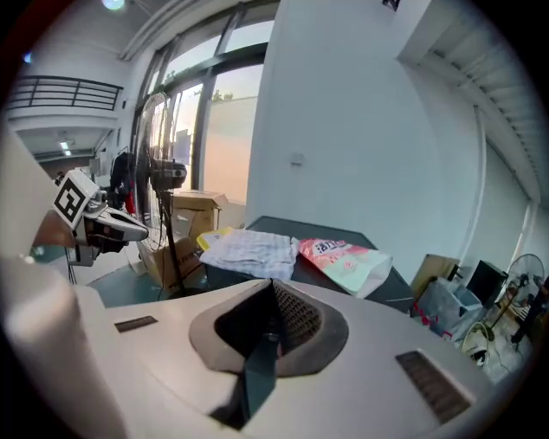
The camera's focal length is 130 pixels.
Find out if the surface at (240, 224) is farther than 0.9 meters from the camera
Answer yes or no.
Yes
